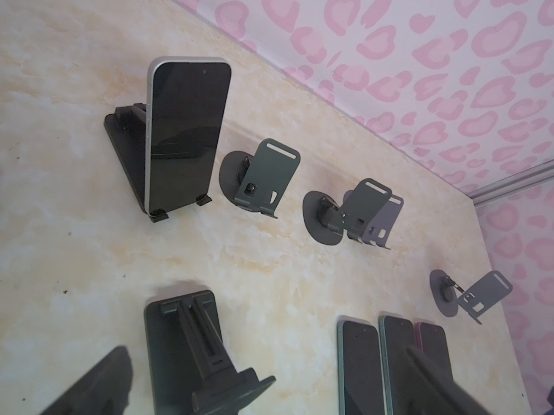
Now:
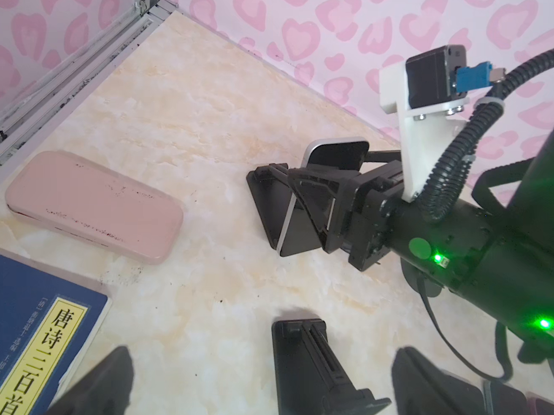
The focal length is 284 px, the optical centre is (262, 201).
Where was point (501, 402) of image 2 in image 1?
[392, 334]
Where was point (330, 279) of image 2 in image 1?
[222, 241]
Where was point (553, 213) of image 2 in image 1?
moved
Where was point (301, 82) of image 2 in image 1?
[186, 6]
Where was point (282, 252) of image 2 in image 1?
[152, 216]
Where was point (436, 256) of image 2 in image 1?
moved
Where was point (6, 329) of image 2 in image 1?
out of view
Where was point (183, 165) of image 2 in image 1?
out of view
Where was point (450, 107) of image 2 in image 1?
moved
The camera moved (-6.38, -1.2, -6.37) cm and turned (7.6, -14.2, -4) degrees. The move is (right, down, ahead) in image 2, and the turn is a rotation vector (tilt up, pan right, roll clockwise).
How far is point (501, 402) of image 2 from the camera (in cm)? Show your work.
In image 1: (392, 334)
Lens distortion: small, but non-square pixels can throw off triangulation
Depth ≈ 39.8 cm
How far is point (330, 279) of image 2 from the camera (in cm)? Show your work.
In image 1: (222, 241)
Lens distortion: small
Without the rotation = (222, 241) rotated by (-7.6, 14.2, 4) degrees = (289, 280)
Parallax in x = 289 - 330 = -41 px
Pixels from centre = 289 - 262 = 27 px
Depth = (focal length · move right - pixels from centre · move ahead) / parallax = (284 · (-6.38) - 27 · (-6.37)) / (-41) = (-1811.92 - (-171.99)) / (-41) = -1639.93 / (-41) = 40.0 cm
